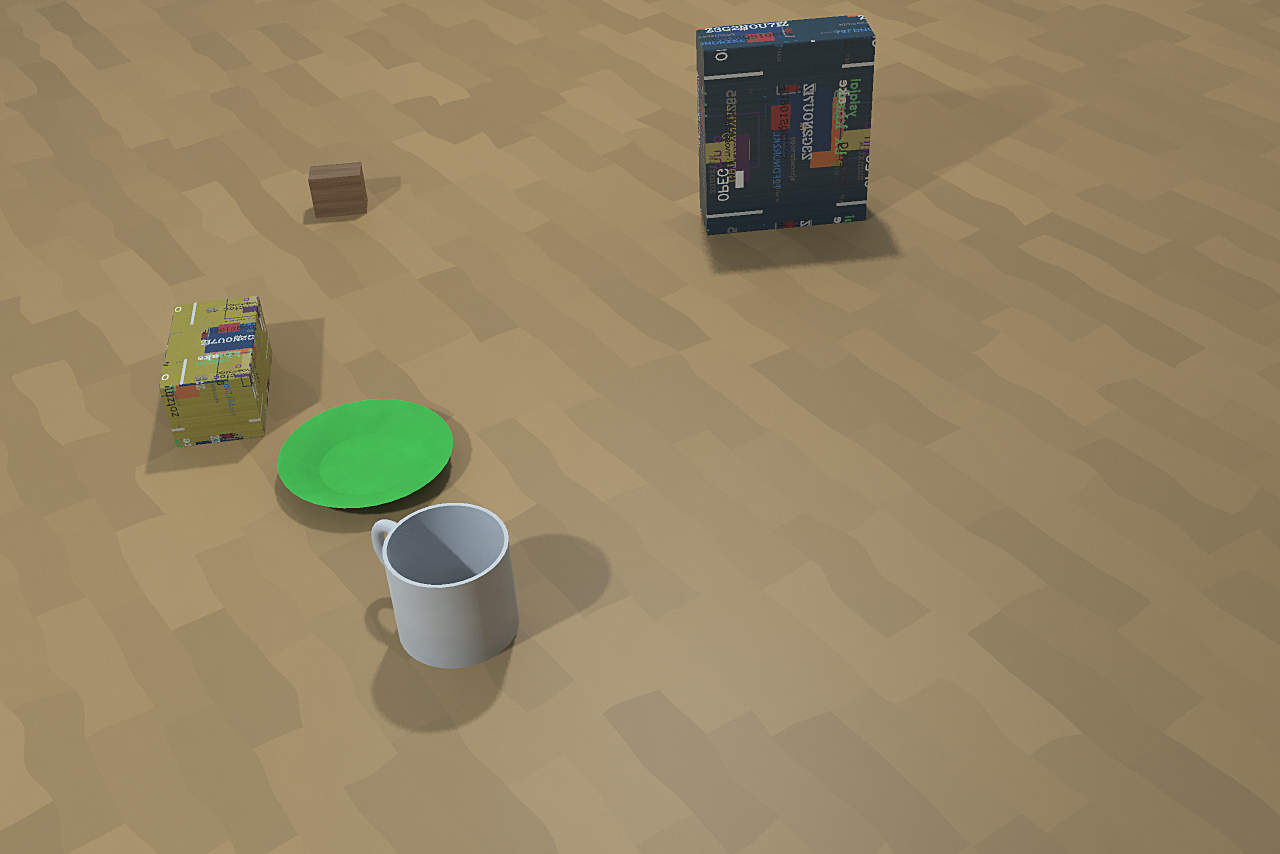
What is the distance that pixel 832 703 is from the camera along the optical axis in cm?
103.8

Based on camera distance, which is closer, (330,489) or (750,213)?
(330,489)

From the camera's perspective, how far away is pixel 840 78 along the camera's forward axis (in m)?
1.462

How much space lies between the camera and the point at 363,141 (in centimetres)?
176.6

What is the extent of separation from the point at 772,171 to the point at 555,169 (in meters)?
0.290

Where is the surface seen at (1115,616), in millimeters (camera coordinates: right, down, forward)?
(351, 140, 1092)

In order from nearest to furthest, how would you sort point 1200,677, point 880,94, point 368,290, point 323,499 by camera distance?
point 1200,677
point 323,499
point 368,290
point 880,94

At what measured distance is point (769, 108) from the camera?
147.4 centimetres

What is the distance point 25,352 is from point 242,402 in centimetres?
29.7

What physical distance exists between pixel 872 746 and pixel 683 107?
3.291ft

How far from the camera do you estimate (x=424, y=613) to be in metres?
1.050

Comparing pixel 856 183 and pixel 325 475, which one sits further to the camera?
pixel 856 183

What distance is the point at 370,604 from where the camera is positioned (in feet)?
3.734

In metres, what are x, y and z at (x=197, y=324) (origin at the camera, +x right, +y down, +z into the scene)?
(-0.401, -0.093, 1.342)

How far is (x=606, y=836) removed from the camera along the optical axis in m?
0.958

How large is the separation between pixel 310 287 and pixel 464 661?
57.2 centimetres

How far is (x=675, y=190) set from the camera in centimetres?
163.6
